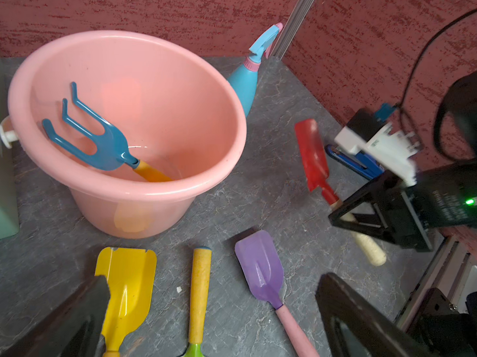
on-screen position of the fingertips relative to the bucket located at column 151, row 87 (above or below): Below
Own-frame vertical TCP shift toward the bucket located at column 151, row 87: Up
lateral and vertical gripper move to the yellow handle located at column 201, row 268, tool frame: 2 cm left; 16 cm down
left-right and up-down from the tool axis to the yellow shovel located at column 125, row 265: 11 cm left; 15 cm down
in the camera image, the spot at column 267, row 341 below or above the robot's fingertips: Below
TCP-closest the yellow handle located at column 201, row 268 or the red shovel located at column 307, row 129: The yellow handle
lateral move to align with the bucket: 9 cm left
